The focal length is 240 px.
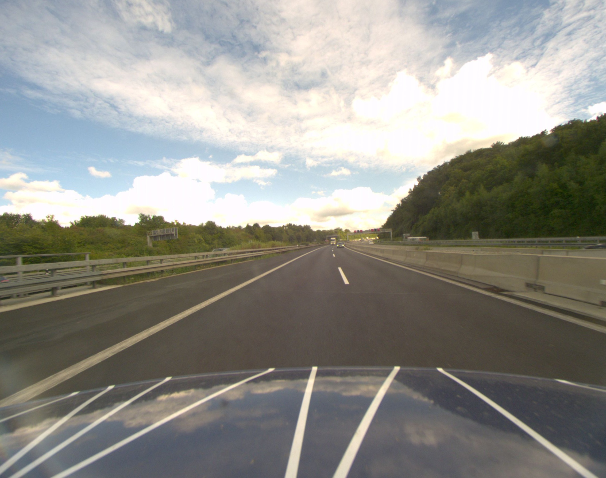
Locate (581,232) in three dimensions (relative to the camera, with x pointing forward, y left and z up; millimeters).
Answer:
(35159, -42865, 1040)

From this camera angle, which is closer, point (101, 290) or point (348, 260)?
point (101, 290)

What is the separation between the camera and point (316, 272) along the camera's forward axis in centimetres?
1323

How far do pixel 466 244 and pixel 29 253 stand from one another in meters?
50.1

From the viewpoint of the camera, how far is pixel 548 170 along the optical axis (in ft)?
138

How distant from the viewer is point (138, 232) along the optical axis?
68773 millimetres

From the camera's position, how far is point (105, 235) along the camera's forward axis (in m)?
57.4

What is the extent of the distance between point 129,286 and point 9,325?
4998mm

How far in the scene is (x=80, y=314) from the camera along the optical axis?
21.3ft

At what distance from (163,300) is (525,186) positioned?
64.9 metres

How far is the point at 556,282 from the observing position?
17.3ft

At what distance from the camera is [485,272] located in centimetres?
780

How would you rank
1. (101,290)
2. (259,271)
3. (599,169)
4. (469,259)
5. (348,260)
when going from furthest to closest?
(599,169), (348,260), (259,271), (101,290), (469,259)

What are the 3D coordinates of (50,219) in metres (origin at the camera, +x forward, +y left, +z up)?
(51.04, 49.71, 3.67)

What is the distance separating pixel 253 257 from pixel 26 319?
20.7 m

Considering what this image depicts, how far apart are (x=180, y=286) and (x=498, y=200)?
231ft

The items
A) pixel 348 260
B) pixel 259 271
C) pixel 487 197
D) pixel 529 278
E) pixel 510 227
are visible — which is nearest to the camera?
pixel 529 278

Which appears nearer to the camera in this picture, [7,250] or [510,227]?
[7,250]

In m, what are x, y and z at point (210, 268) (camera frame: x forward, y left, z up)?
(17.44, 6.47, -2.13)

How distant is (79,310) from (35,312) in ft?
3.55

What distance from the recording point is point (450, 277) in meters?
9.75

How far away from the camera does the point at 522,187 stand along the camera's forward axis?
4701 cm

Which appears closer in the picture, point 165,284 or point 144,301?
point 144,301
